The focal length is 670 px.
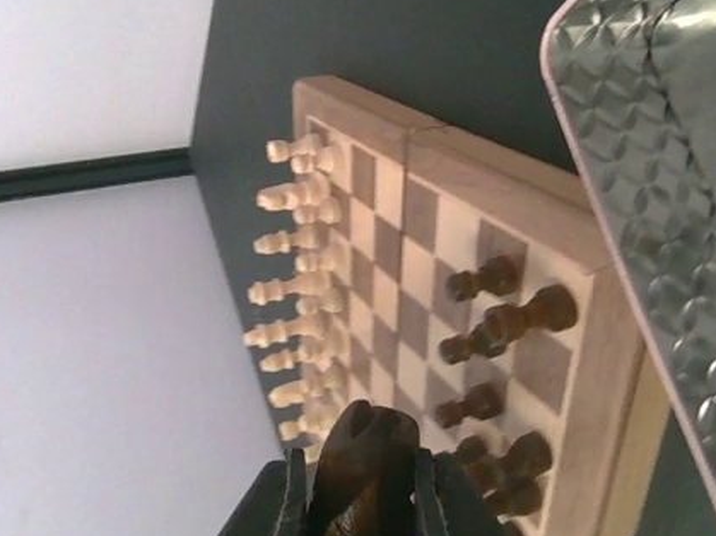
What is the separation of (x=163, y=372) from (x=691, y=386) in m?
0.707

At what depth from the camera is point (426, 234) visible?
0.318 meters

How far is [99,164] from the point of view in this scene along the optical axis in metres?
0.861

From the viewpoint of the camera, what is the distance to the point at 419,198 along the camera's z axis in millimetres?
317

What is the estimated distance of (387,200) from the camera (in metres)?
0.346

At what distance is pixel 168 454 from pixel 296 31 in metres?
0.512

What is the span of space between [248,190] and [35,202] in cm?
35.9

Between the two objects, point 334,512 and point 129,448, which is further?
point 129,448

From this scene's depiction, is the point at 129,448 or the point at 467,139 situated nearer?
the point at 467,139

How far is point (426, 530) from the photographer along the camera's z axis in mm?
74

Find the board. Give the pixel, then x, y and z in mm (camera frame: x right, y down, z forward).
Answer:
(416, 224), at (28, -21, 326)

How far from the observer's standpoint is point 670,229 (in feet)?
0.638

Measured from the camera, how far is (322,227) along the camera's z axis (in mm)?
432

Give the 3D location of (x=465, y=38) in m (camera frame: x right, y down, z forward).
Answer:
(0.049, -0.104, 0.302)

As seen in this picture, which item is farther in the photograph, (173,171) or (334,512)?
(173,171)

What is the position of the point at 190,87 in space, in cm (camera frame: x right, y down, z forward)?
(-20.1, -21.6, 79.4)

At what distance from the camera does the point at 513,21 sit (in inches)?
10.71

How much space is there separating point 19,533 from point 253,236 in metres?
0.398
